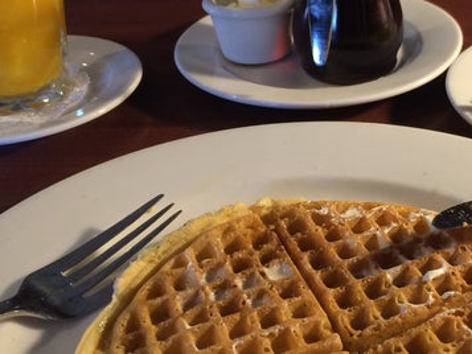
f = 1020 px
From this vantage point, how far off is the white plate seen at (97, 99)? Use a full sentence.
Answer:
The camera is separated from the white plate seen at (97, 99) by 0.480 metres.
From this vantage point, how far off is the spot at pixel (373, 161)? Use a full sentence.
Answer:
The camera is separated from the spot at pixel (373, 161) by 0.412 metres.
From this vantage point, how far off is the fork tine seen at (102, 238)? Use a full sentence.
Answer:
The camera is separated from the fork tine seen at (102, 238) by 0.375 metres.
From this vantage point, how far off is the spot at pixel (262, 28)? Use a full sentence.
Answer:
The camera is separated from the spot at pixel (262, 28) by 0.500 metres.
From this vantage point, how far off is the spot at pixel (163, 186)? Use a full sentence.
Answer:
The camera is separated from the spot at pixel (163, 186) by 0.403 metres.
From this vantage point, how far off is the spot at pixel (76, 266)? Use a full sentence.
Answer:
The camera is separated from the spot at pixel (76, 266) by 0.373 metres.
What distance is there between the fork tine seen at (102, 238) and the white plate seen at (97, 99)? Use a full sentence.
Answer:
The Euclidean distance from the fork tine seen at (102, 238) to the white plate seen at (97, 99) measures 0.123 metres.
